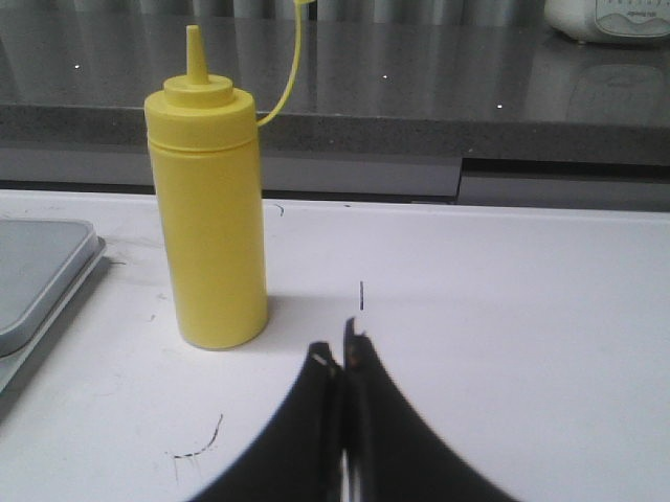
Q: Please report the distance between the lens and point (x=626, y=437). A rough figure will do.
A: Approximately 30 cm.
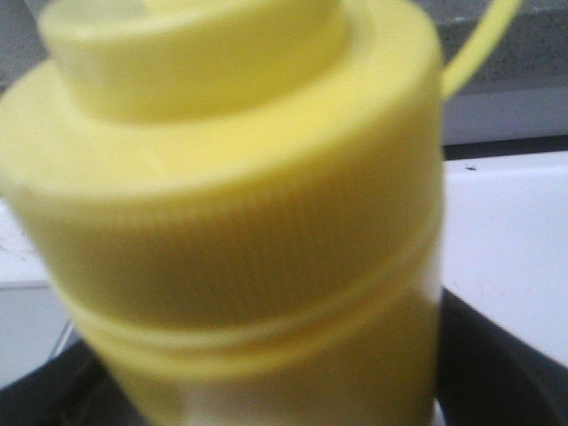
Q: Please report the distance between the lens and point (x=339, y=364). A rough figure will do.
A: Approximately 20 cm.
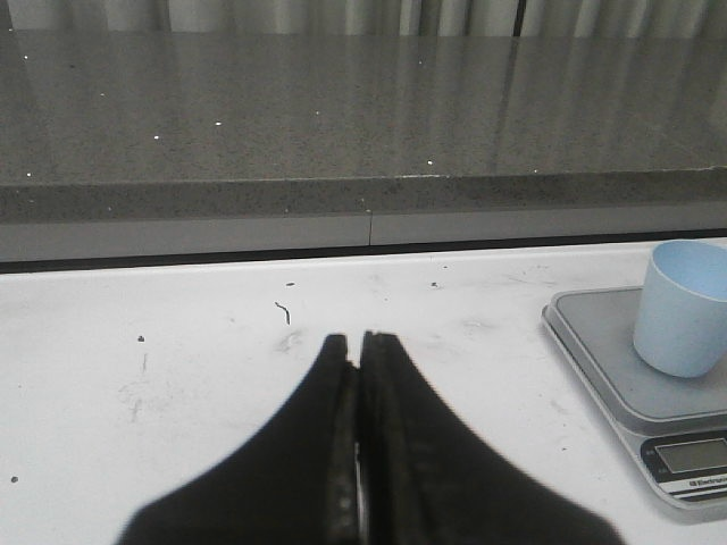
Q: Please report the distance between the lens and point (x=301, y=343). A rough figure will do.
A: Approximately 49 cm.
